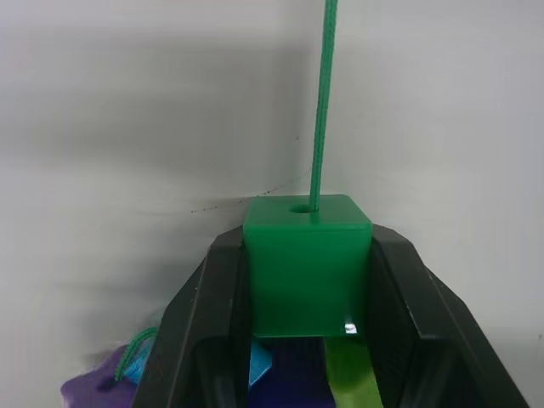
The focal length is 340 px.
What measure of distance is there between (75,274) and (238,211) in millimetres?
57

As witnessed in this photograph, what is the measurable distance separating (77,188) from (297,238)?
68 mm

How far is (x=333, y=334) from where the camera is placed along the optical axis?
0.08 meters

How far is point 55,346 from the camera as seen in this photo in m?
0.11

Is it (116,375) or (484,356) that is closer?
(484,356)

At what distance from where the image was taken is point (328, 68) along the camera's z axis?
0.272ft

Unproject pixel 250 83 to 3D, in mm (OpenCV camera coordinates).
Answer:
(-6, -31, 87)

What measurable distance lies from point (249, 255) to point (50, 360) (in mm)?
94

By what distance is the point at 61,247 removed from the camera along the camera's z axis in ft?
0.34

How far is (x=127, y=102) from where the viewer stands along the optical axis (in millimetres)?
89

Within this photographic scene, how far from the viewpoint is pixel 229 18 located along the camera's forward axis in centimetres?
8.2

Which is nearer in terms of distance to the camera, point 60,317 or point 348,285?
point 348,285

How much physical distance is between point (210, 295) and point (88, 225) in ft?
0.20

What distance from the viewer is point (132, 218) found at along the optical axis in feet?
0.33

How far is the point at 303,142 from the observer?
0.298 ft

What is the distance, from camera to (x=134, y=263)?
10.4 cm

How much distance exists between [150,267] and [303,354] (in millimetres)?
53

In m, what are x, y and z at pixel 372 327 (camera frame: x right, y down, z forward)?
(0.022, 0.028, 0.074)

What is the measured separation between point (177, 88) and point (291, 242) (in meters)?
0.05

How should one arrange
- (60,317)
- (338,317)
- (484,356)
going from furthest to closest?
(60,317)
(338,317)
(484,356)

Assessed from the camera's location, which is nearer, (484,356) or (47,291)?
(484,356)

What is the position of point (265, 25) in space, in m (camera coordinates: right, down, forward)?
(-0.002, -0.044, 0.082)

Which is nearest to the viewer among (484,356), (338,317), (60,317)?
(484,356)
